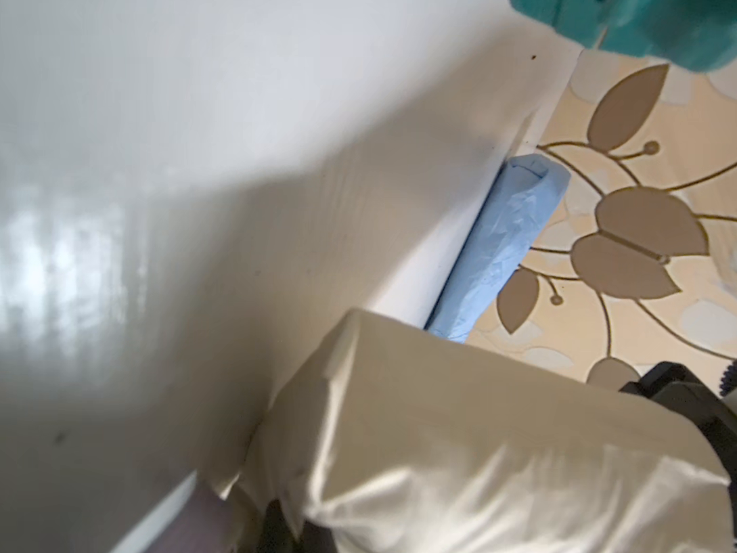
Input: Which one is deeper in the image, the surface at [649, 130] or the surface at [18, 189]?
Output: the surface at [649, 130]
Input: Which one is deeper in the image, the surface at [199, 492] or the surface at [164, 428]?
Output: the surface at [199, 492]
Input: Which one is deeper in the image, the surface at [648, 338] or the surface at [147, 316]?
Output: the surface at [648, 338]
